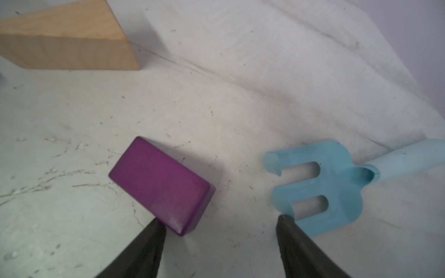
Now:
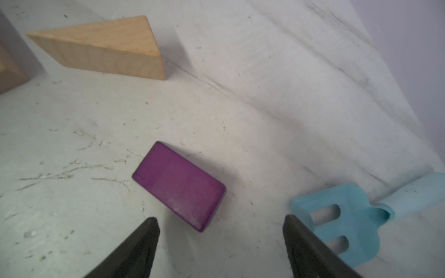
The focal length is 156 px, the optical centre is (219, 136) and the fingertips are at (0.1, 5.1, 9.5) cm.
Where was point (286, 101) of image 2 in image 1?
[274, 76]
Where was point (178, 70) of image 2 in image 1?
[154, 57]
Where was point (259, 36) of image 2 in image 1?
[237, 10]
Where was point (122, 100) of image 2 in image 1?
[95, 97]
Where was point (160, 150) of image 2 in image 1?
[140, 147]
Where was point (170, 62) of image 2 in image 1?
[143, 50]
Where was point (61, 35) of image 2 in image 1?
[5, 28]
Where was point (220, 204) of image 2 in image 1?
[212, 198]
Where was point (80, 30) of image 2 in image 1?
[27, 20]
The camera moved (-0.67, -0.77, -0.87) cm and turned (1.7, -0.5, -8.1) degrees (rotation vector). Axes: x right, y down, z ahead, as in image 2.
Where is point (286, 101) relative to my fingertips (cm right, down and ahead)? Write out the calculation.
Match in image 1: (274, 76)
Lens distortion: small, but non-square pixels can throw off triangulation
Estimated depth ≈ 15.4 cm
Right of the camera ≈ 6.5 cm
Down from the camera ≈ -3.2 cm
From the fingertips = (right, down, depth) - fingertips = (6.5, -3.2, 15.4) - (0.1, 5.1, 9.5) = (6.4, -8.3, 5.9) cm
Between the fingers? no
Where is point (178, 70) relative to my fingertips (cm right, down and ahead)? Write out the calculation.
Match in image 1: (154, 57)
Lens distortion: small
Corrected for the turn = (154, 57) rotated by (-1.7, 0.5, 8.1) degrees = (168, 55)
Shift in y = 55 - 70 = -15 px
Pixels from centre = 55 - 136 = -81 px
Depth = (focal length × move down - pixels from centre × move ahead) / shift = (156 × (-0.77) - (-81) × (-0.87)) / (-15) = (-120.12 - 70.47) / (-15) = -190.59 / (-15) = 12.7 cm
Right of the camera ≈ -3.3 cm
Down from the camera ≈ -5.0 cm
From the fingertips = (right, down, depth) - fingertips = (-3.3, -5.0, 12.7) - (0.1, 5.1, 9.5) = (-3.4, -10.1, 3.2) cm
Between the fingers? no
